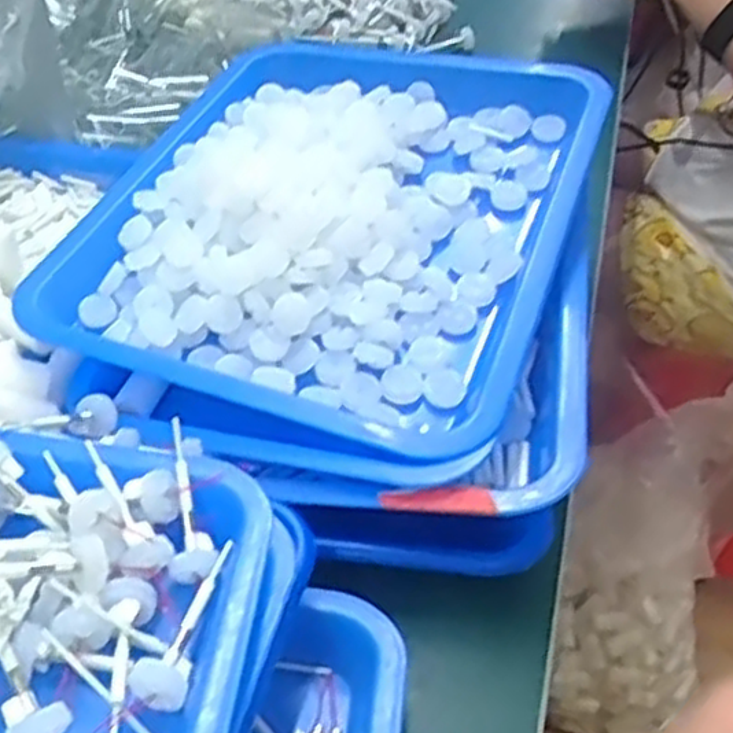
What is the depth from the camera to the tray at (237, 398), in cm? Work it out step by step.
Opposite edges: (18, 286), (553, 283)
True span across the line of sight ≈ 31.6 cm
Apparent span = √((553 − 18)² + (286 − 283)²) = 535 px
Focal length ≈ 930 px
Depth = focal length × true span / apparent span = 930 × 31.6 / 535 = 54.9 cm
